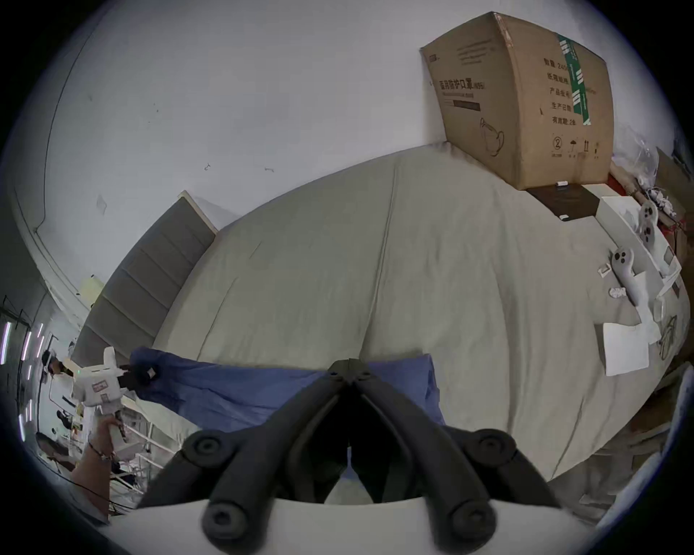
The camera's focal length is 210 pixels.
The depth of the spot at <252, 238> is 800mm.
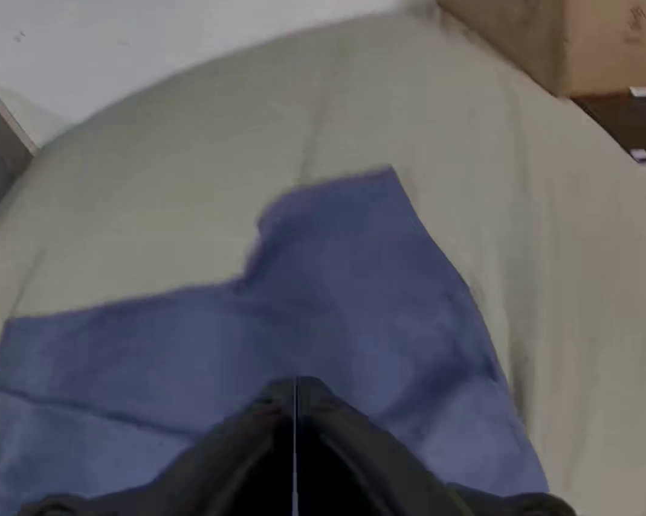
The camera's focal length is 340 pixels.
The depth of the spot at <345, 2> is 778mm.
